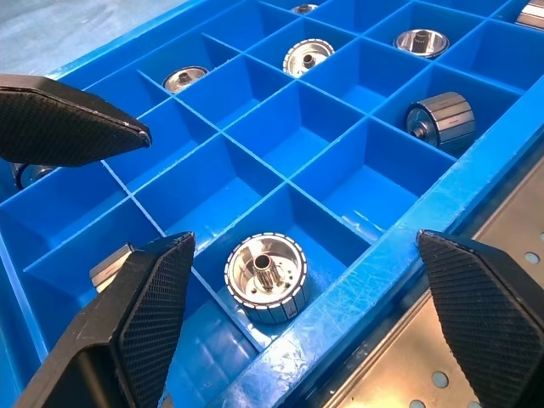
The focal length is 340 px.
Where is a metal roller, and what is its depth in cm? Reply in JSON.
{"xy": [267, 267], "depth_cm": 14.0}
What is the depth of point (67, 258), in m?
0.16
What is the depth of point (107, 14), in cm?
41.4
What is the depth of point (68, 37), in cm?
39.6
